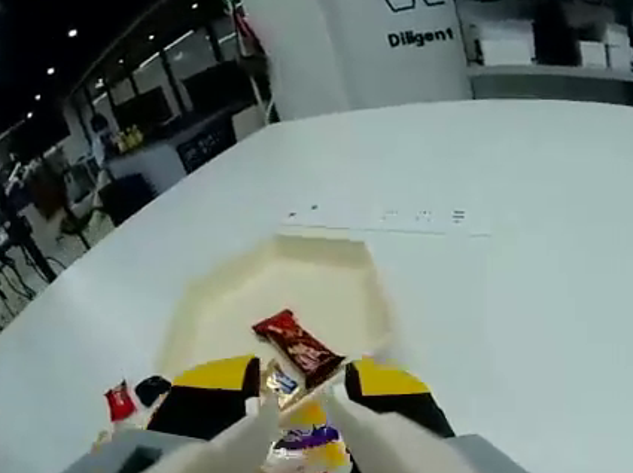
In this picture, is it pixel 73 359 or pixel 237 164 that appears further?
pixel 237 164

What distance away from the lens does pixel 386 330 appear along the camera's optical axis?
0.696 feet

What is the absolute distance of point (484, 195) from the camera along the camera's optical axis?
366 millimetres

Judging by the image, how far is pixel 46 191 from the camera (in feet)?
10.21

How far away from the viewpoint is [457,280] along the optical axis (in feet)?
0.89

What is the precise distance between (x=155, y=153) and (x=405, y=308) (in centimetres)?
229.3

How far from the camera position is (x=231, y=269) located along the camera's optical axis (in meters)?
0.34

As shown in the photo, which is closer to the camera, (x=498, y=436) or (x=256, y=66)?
(x=498, y=436)

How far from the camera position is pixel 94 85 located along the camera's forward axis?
3984 mm

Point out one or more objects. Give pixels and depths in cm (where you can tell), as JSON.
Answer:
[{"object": "red-brown bar", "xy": [297, 347], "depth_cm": 23.4}, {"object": "tray", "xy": [234, 286], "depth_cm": 33.5}, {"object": "small wrapped candy", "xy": [280, 381], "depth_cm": 21.9}, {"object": "purple-wrapped candy", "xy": [307, 441]}]

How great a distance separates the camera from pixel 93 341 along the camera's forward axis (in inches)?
12.53

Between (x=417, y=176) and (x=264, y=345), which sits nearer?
(x=264, y=345)

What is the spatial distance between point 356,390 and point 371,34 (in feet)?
8.57

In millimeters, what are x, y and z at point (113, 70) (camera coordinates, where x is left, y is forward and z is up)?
(3195, 3715, 2615)

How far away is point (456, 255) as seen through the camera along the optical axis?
0.975ft

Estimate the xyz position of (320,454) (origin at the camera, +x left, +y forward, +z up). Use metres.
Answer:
(-0.005, 0.166, -0.139)

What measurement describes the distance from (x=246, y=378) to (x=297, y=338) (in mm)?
157

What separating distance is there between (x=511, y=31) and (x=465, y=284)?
1990mm
